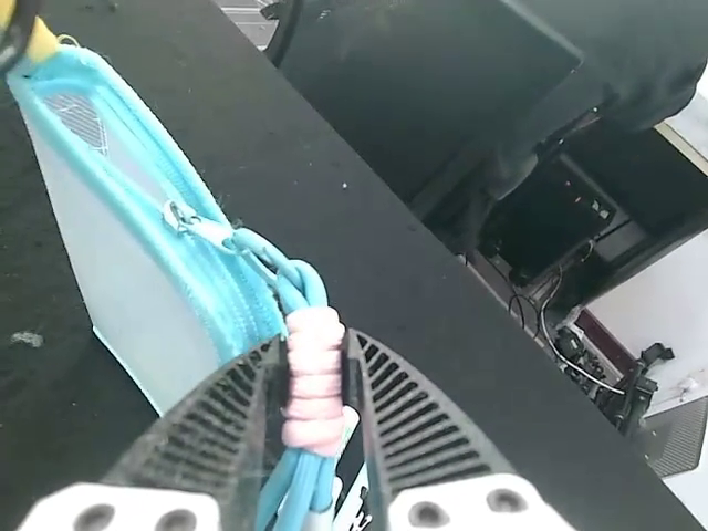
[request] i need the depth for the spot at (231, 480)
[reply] 8.2 centimetres.
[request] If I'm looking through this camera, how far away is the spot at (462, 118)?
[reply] 70.6 centimetres.
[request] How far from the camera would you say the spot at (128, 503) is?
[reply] 7.2 centimetres.
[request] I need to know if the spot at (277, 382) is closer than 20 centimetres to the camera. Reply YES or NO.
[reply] YES.
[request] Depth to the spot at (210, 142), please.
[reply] 45.6 centimetres.
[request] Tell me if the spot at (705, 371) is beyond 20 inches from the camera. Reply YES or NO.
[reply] YES.
